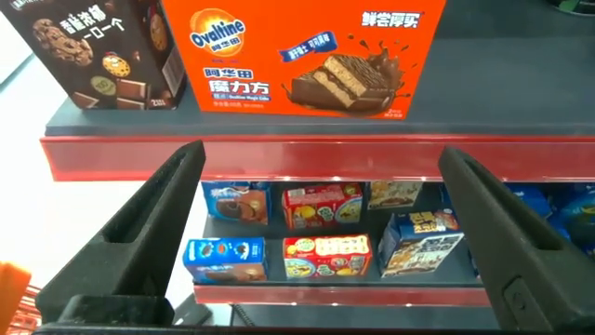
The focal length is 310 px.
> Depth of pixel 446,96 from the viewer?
~0.240 metres
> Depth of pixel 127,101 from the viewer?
~0.227 metres
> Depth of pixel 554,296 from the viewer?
~0.069 metres
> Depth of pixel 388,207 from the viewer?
~0.605 metres
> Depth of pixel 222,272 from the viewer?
~0.482 metres
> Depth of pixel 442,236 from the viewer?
~0.425 metres
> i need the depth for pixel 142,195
~0.091 metres
